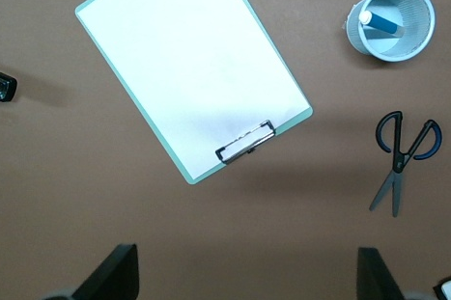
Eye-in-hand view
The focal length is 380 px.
Question: How far to the left or right of where the gripper is pointing is the blue marker at column 381, row 22? Measure in cm. Answer in a sentence.
Answer: Lining my fingers up with the blue marker at column 381, row 22 takes a sideways move of 14.3 centimetres to the right.

Question: Going by the picture from the wrist, should the gripper shift up or shift down to point at the blue marker at column 381, row 22? Answer in a sentence.
Answer: For the jaws to point directly at the blue marker at column 381, row 22, the camera frame direction is up.

Question: How far does the hand need to go straight ahead to be even with the blue marker at column 381, row 22? Measure in cm. Answer in a sentence.
Answer: Along the gripper's pointing direction, the blue marker at column 381, row 22 lies ahead of the fingertips by 30.6 centimetres.

